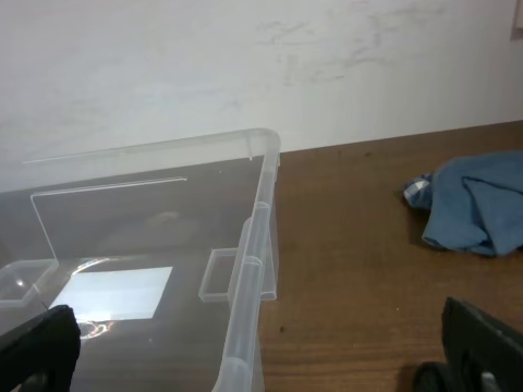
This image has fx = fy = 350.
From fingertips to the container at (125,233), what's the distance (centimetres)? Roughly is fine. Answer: 35 centimetres
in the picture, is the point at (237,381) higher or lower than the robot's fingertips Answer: Lower
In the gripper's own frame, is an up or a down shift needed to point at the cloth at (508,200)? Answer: Down
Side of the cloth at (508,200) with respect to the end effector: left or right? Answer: Right
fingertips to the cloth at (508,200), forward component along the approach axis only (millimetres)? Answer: 226 millimetres
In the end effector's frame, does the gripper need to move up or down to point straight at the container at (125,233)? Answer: Down
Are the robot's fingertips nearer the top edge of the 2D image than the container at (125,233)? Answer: No
